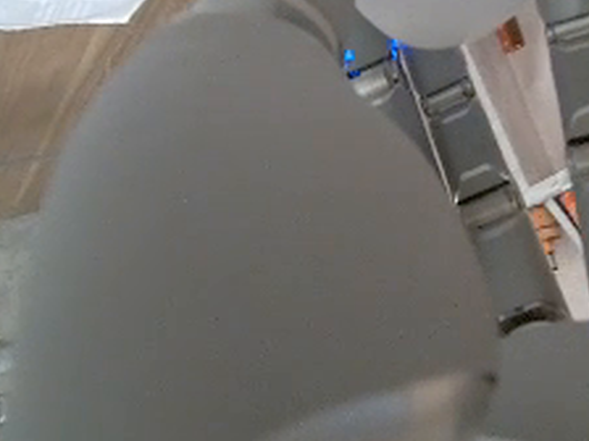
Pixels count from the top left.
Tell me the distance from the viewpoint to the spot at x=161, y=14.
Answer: 43.7 centimetres.
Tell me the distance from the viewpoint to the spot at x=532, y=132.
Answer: 55.1 centimetres.
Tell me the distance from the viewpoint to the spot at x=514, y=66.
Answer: 55.0 centimetres.
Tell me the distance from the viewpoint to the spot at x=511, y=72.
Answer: 55.5 centimetres.
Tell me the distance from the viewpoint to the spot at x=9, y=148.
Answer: 60.4 centimetres.
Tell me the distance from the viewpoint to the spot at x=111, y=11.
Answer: 41.2 centimetres.
